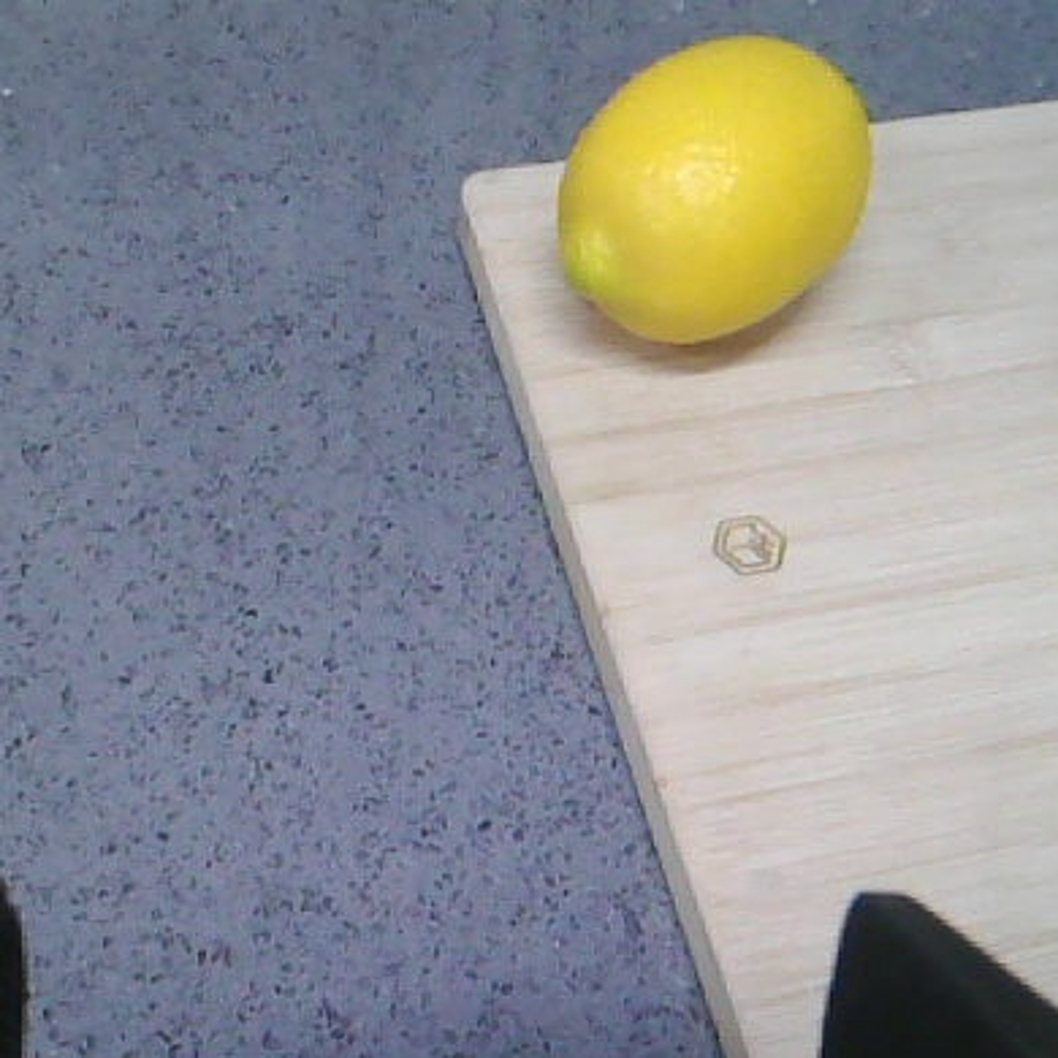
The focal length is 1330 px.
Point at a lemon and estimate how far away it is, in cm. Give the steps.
Location: (714, 188)
Endpoints: (598, 306), (835, 68)
Size in pixels = √((835 − 598)² + (306 − 68)²) = 336 px
Actual size ≈ 7.7 cm
Distance from the camera = focal length × actual size / size in pixels = 1330 × 7.7 / 336 = 30.5 cm
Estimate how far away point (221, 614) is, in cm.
31.9
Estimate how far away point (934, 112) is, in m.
0.432
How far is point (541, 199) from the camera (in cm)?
37.2
